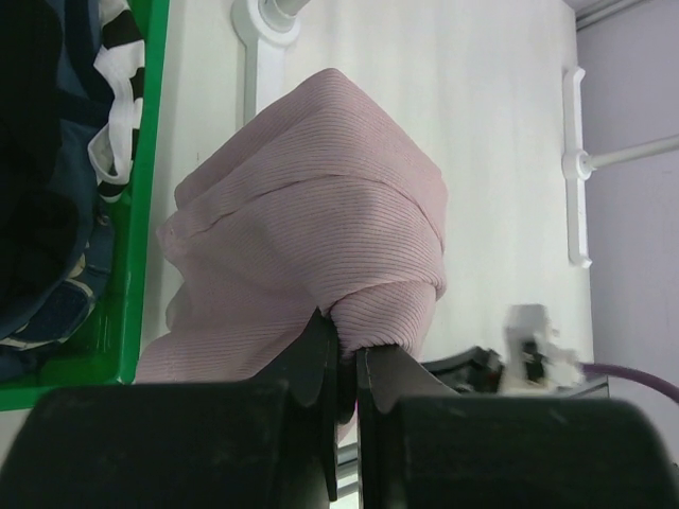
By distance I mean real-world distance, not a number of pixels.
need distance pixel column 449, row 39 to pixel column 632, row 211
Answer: Around 51 centimetres
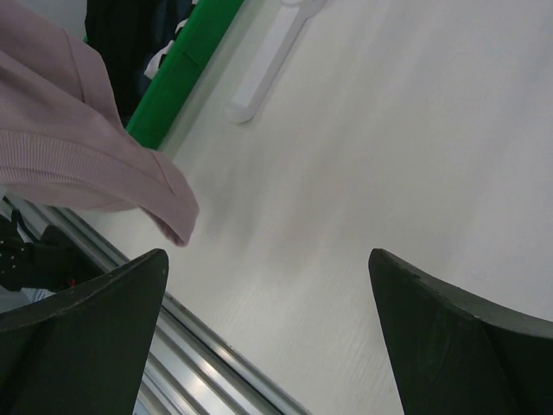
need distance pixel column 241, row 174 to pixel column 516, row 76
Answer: Around 29 centimetres
